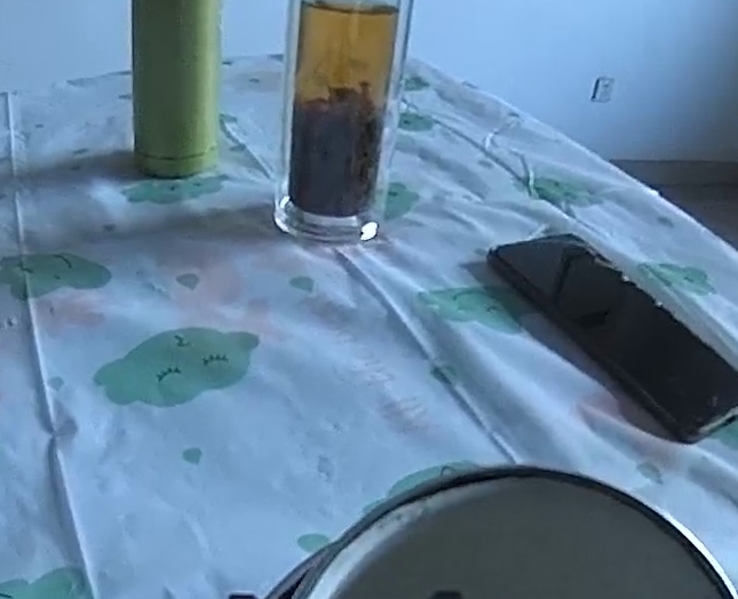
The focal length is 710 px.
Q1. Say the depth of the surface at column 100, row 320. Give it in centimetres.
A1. 31.4 cm from the camera.

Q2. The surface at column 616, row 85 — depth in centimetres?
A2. I'd estimate 242.5 cm.

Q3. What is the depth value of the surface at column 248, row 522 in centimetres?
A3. Close to 23.0 cm.

